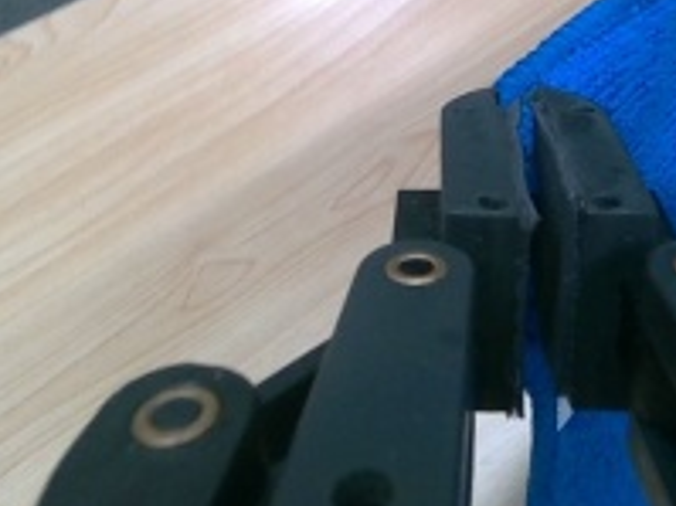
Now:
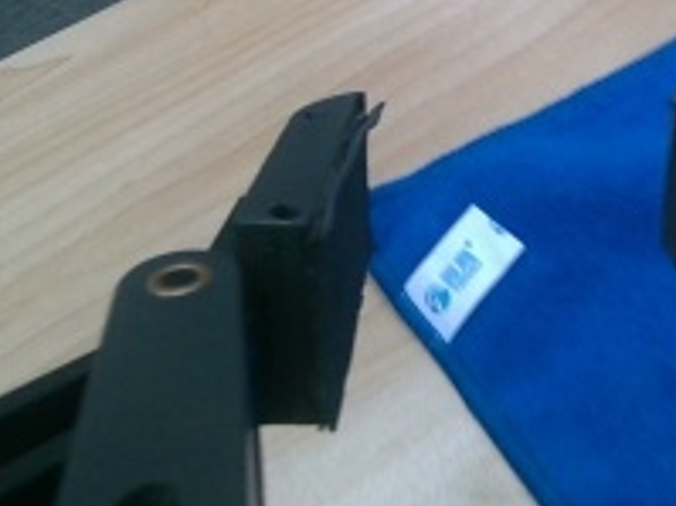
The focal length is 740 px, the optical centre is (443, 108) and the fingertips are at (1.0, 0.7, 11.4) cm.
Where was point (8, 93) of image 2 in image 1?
out of view
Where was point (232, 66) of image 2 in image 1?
[9, 136]
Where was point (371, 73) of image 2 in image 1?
[134, 137]
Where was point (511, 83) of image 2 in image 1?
[249, 140]
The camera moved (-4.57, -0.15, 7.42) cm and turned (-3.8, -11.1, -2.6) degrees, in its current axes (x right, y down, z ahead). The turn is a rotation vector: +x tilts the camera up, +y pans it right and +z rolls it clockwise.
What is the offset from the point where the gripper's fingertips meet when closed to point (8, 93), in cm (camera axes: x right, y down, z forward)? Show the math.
Match in image 1: out of view, so can't triangulate
Depth by eye ≈ 28.8 cm
Right of the camera ≈ -17.1 cm
Down from the camera ≈ -0.6 cm
From the fingertips = (right, down, depth) − fingertips = (-17.1, -0.6, 28.8) − (1.0, 0.7, 11.4) = (-18.1, -1.3, 17.4) cm
Would closing now pinch that exact spot? no
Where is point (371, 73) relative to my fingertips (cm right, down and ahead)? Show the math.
Match in image 1: (134, 137)
Lens distortion: small
With the camera's turn undone = (134, 137) rotated by (3.8, 11.1, 2.6) degrees = (292, 77)
Shift in x = 292 − 371 = -79 px
Pixels from centre = 292 − 443 = -151 px
Depth = (focal length × move right − pixels from centre × move ahead) ÷ shift = (740 × (-4.57) − (-151) × 7.42) ÷ (-79) = (-3381.8 − (-1120.42)) ÷ (-79) = -2261.38 ÷ (-79) = 28.6 cm
Right of the camera = (x − centre x) × depth ÷ focal length = (371 − 443) × 28.6 ÷ 740 = -2.8 cm
Down from the camera = (y − centre y) × depth ÷ focal length = (73 − 108) × 28.6 ÷ 740 = -1.4 cm
From the fingertips = (right, down, depth) − fingertips = (-2.8, -1.4, 28.6) − (1.0, 0.7, 11.4) = (-3.8, -2.1, 17.2) cm
Would closing now pinch that exact spot? no
